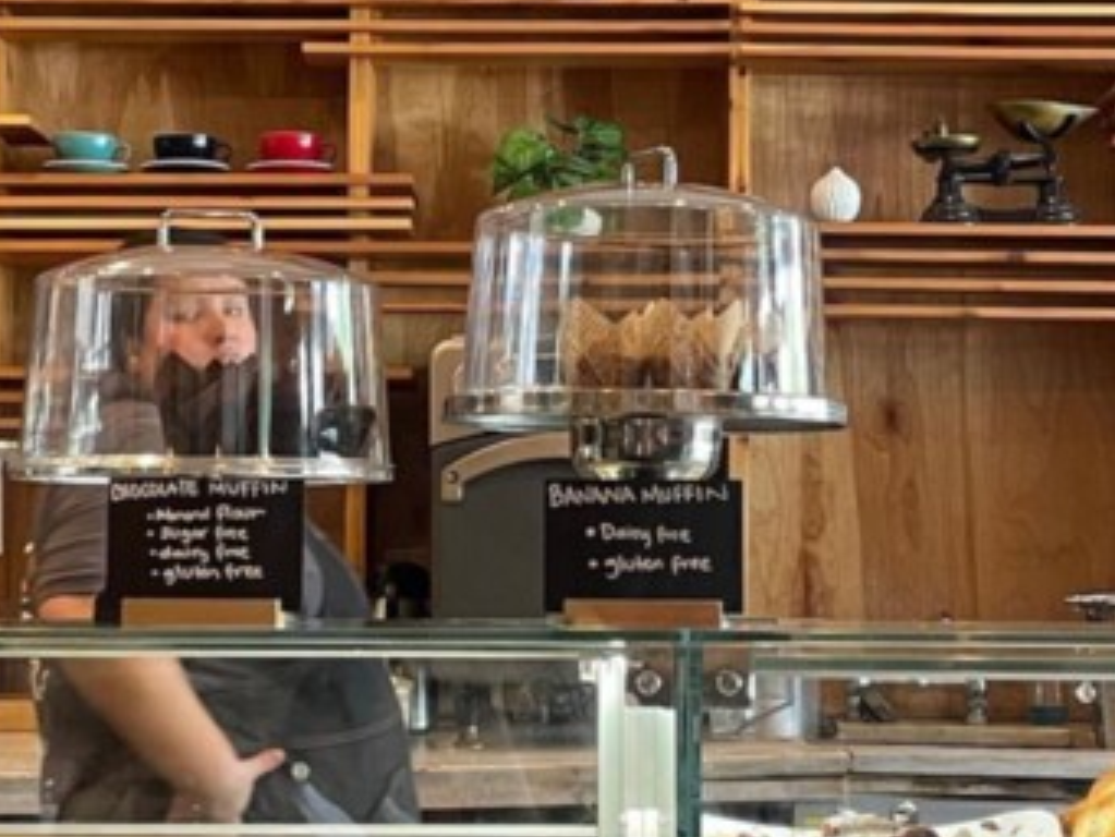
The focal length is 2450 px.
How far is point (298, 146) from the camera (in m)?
4.281
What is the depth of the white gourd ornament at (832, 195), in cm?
431.6
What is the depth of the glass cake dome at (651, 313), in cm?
188.4
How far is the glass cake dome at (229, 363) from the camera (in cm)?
200.6
